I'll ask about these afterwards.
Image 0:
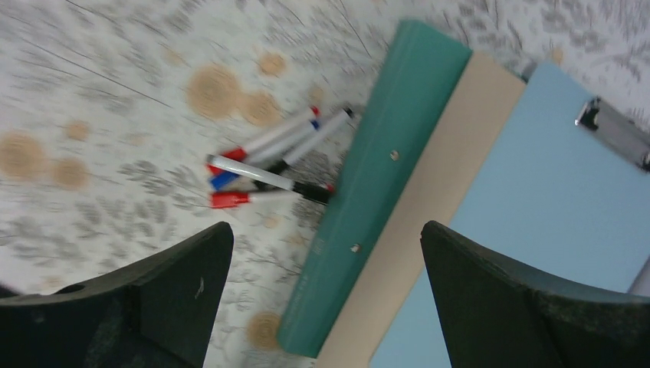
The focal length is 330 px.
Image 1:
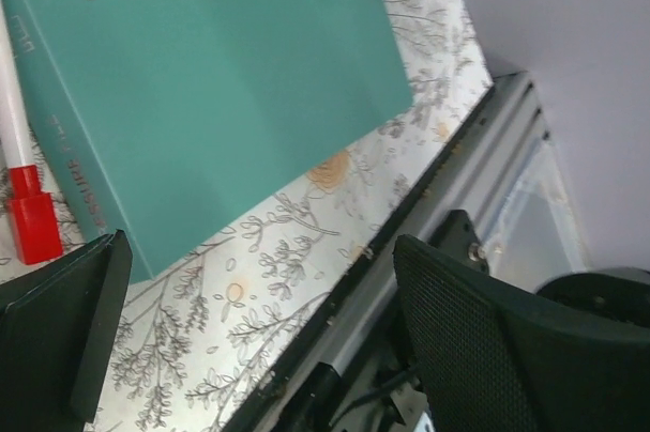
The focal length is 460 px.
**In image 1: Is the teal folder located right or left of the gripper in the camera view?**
left

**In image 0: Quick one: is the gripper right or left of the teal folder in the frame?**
left

